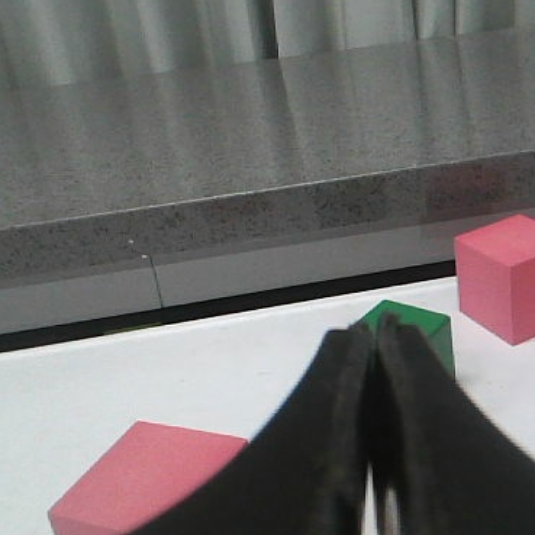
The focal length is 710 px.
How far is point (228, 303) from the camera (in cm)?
56.3
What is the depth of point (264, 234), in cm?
53.4
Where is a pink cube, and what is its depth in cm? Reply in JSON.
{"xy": [519, 266], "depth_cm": 45.1}
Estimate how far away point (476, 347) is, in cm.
47.4
